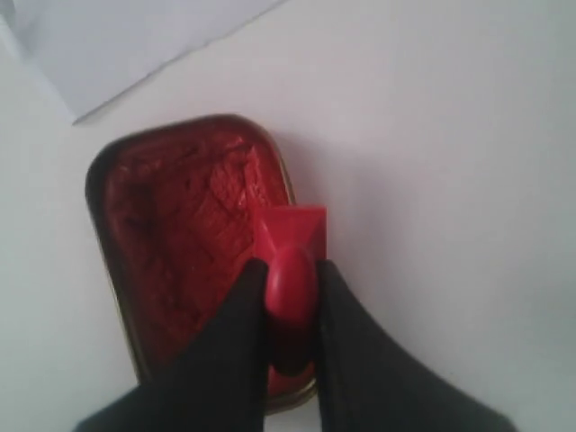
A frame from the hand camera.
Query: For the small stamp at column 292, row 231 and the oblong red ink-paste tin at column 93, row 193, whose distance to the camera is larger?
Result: The oblong red ink-paste tin
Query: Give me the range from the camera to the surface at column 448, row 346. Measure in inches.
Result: About 8.2in
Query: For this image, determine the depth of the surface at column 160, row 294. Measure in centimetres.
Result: About 18.8cm
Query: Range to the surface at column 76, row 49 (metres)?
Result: About 0.206m
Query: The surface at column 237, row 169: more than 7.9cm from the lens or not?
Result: Yes
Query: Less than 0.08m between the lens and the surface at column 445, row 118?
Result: No
